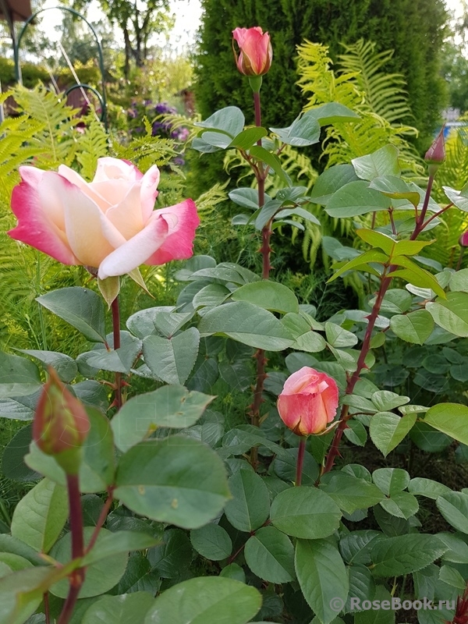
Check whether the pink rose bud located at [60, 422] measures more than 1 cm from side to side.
yes

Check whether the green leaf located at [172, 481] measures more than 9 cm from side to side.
no

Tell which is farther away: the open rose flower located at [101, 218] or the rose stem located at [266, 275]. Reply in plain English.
The rose stem is deeper.

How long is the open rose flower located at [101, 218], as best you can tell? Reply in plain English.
I make the open rose flower located at [101, 218] about 12.6 cm.

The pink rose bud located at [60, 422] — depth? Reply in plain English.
That's 24.9 cm.

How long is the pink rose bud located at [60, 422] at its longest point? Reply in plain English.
Approximately 4.2 cm.

